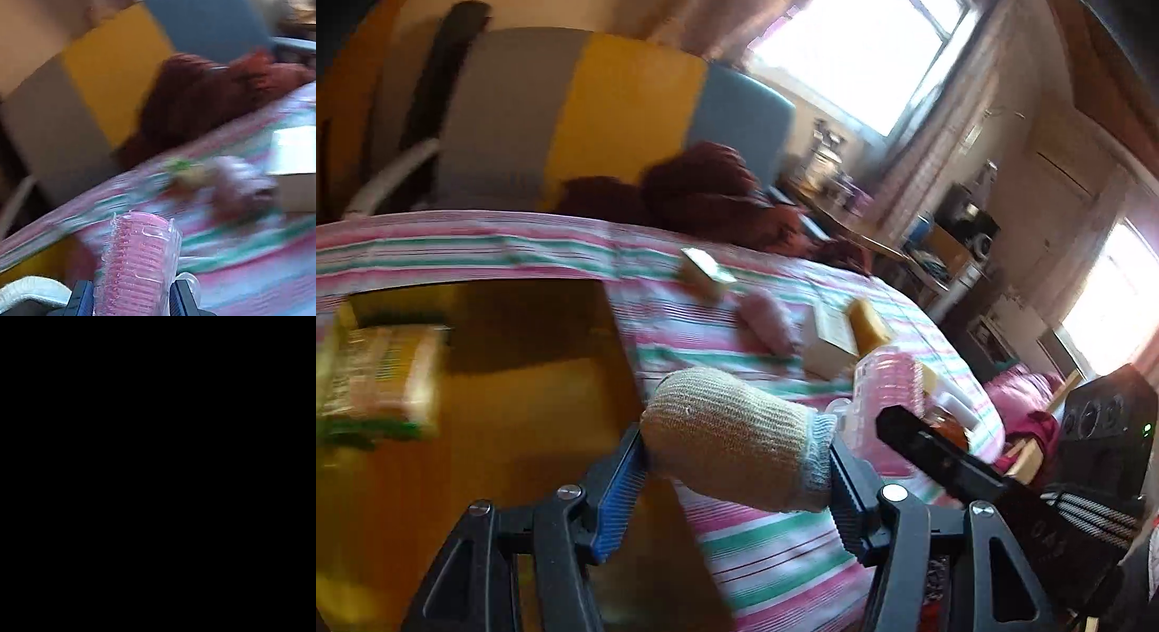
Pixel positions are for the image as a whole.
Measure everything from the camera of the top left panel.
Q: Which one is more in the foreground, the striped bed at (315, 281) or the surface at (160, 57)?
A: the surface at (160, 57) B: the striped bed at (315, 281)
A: B
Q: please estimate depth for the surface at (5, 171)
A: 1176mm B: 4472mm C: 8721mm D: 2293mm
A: A
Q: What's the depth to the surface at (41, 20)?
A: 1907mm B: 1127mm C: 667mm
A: B
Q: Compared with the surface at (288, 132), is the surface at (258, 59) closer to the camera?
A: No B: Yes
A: A
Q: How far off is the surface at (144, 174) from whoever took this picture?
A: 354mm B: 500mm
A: B
